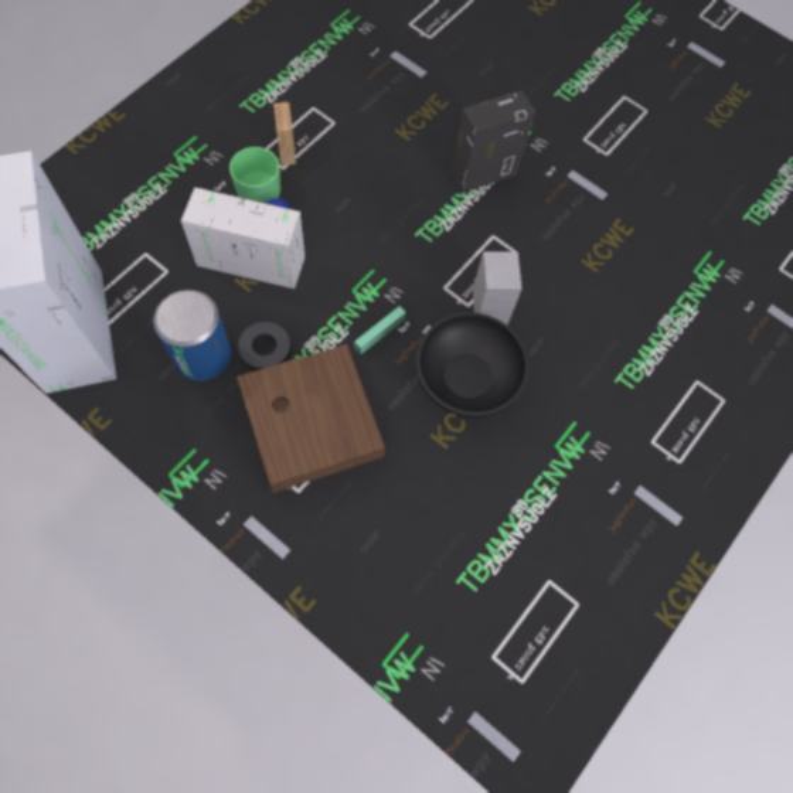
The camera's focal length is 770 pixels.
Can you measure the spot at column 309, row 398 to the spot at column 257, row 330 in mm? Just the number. 125
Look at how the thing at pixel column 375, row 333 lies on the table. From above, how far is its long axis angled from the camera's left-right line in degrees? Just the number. 43
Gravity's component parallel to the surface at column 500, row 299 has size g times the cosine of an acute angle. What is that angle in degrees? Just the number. 0
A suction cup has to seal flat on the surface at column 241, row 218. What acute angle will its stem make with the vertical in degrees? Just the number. 0
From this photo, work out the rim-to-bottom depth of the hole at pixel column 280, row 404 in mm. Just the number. 12
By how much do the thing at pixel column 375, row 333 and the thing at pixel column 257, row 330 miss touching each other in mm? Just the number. 84
